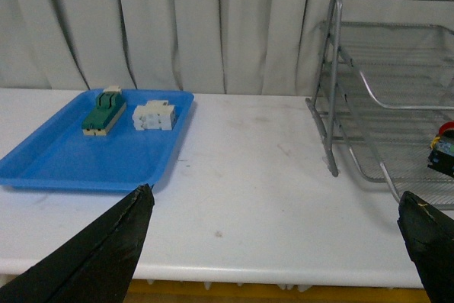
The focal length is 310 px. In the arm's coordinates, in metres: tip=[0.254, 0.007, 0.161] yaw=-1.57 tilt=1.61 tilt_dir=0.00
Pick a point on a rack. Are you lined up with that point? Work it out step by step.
Rack: pixel (334, 89)
Going straight down, the gripper lands: below the picture
Offset right in the picture ~ 0.144 m
Offset up in the picture ~ 0.392 m
Picture right, in the arm's axes = (cos(yaw), sin(yaw)) = (cos(-1.57), sin(-1.57)) = (0.001, -1.000)
Picture up, in the arm's axes = (-sin(yaw), cos(yaw)) = (1.000, 0.001)
Move = offset right * picture right + offset up * picture up = 0.144 * (0.001, -1.000) + 0.392 * (1.000, 0.001) = (0.392, -0.144) m
Goal = tip + move = (0.254, 0.007) + (0.392, -0.144) = (0.646, -0.137) m
Length of the move = sqrt(0.392**2 + (-0.144)**2) = 0.418 m
Lined up (within 0.02 m)? 0.418 >= 0.02, so no
